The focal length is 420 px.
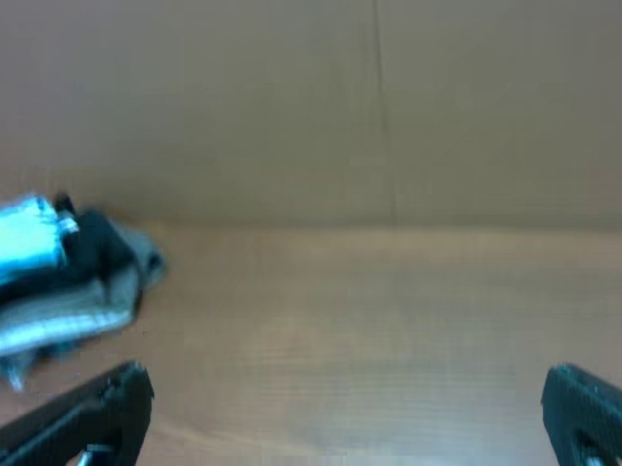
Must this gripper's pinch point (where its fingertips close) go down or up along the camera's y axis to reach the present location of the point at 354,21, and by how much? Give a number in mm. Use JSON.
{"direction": "up", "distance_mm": 299}

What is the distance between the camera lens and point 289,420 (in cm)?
47.7

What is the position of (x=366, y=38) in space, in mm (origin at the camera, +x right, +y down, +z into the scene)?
(71, -249, 530)

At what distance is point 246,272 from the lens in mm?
688

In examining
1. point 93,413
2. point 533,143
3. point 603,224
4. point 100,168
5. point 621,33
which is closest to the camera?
point 93,413

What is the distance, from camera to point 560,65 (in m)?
0.49

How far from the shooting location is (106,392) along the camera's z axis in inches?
3.21

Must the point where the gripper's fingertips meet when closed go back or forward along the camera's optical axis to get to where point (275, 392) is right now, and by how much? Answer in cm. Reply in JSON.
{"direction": "forward", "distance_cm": 41.4}

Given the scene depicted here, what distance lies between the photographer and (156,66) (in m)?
0.62

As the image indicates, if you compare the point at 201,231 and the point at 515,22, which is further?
the point at 201,231

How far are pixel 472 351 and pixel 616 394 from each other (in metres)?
0.46

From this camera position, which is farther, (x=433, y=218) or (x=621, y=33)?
(x=433, y=218)

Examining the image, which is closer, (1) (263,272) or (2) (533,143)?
(2) (533,143)

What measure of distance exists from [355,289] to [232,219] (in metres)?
0.30

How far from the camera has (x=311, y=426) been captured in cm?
46.6

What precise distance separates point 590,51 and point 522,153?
0.15 m

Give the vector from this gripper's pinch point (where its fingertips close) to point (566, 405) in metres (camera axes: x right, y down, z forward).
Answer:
(0.044, 0.001, -0.014)

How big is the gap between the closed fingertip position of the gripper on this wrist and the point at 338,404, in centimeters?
41.8

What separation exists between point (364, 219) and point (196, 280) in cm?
29.7

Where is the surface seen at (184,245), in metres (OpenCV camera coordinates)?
(-0.225, 0.022, 0.778)

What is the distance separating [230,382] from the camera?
1.746 ft

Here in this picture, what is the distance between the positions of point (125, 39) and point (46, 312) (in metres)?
0.39

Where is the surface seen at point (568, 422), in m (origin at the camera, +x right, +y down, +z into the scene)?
(0.052, 0.039, 0.081)

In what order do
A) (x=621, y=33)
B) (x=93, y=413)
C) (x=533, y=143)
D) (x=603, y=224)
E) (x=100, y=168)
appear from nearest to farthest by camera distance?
(x=93, y=413) → (x=621, y=33) → (x=533, y=143) → (x=603, y=224) → (x=100, y=168)

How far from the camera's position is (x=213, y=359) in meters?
0.57

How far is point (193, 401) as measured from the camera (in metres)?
0.52

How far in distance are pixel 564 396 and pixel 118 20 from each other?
676mm
